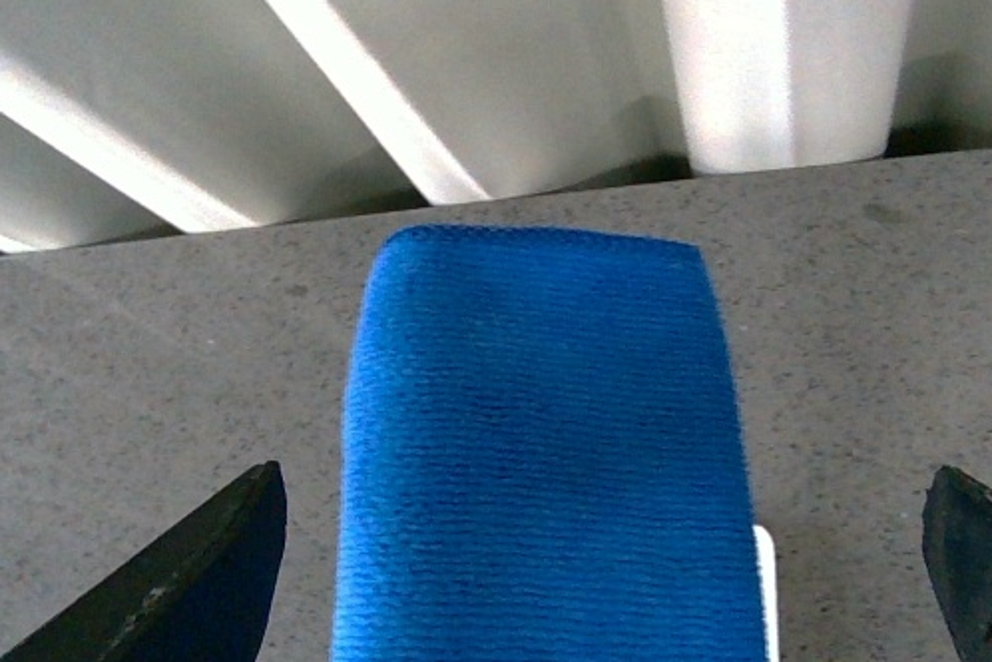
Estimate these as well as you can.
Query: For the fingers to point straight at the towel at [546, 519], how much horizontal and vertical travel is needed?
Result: Left 0.4 cm / down 4.9 cm
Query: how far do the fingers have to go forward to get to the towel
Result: Around 4.8 cm
